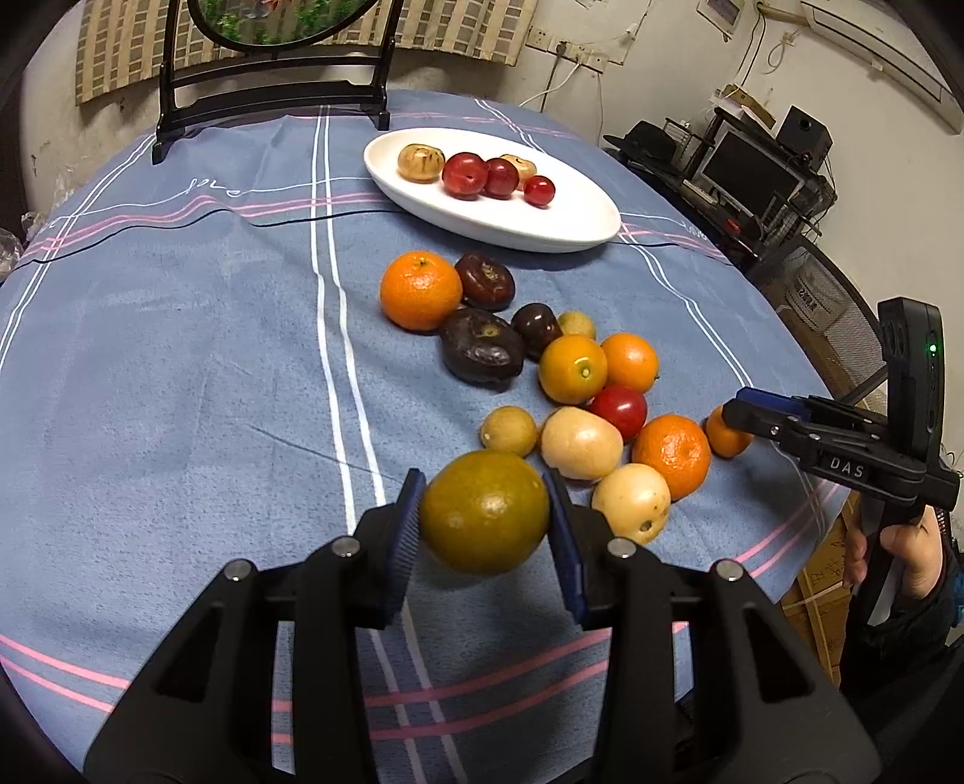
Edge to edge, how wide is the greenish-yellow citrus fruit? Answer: 0.036 m
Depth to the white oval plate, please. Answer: 0.355 m
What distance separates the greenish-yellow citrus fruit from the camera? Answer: 0.091 m
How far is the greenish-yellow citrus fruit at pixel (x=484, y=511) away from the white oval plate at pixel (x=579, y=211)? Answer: 0.356 m
